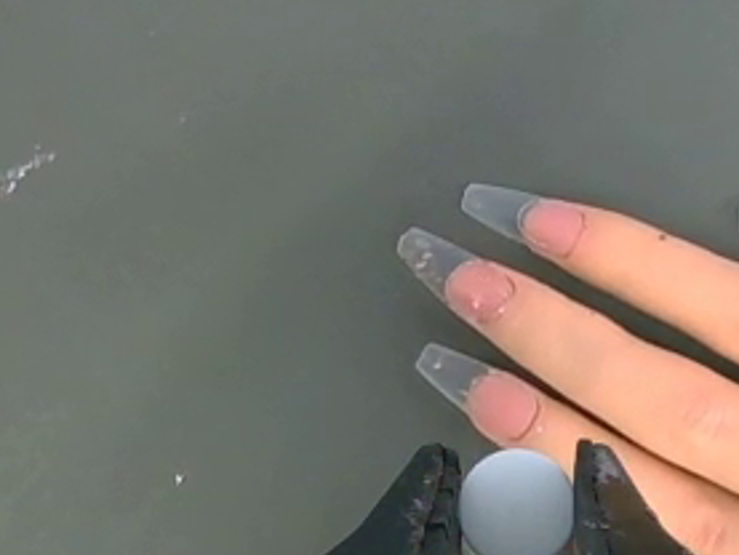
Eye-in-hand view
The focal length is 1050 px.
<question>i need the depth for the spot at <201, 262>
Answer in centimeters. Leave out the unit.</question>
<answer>19.0</answer>
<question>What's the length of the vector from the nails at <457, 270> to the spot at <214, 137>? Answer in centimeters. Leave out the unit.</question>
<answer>5.0</answer>
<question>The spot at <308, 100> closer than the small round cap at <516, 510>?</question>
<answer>no</answer>
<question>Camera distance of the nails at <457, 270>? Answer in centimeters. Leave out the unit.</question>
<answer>18.6</answer>
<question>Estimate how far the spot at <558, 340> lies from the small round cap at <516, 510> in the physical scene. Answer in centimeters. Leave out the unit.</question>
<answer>5.6</answer>
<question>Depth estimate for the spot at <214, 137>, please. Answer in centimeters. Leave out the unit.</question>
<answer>19.3</answer>
